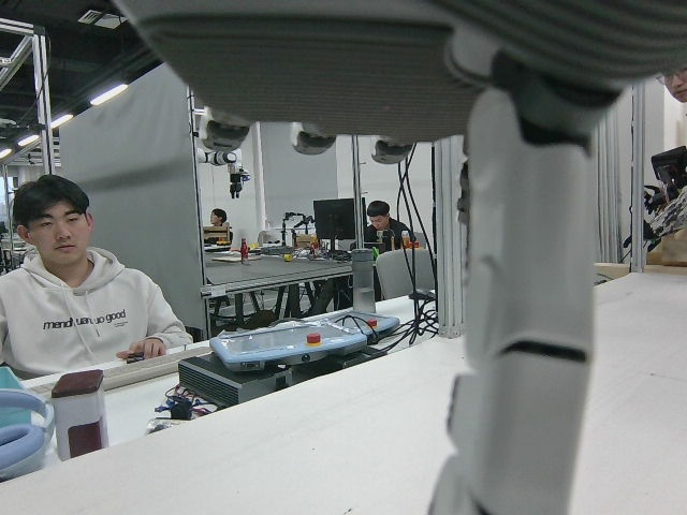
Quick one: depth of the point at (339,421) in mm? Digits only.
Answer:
671
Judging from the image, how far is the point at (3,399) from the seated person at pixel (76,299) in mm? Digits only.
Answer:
803
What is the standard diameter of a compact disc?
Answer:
A standard compact disc is 12 centimetres in diameter.
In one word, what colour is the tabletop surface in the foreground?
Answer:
White
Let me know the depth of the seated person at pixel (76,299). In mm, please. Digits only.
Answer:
1446
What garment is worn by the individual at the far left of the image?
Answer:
A white hooded sweatshirt
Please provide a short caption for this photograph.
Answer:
Robotics workspace viewed from a robot's camera
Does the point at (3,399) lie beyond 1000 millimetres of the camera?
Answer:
No.
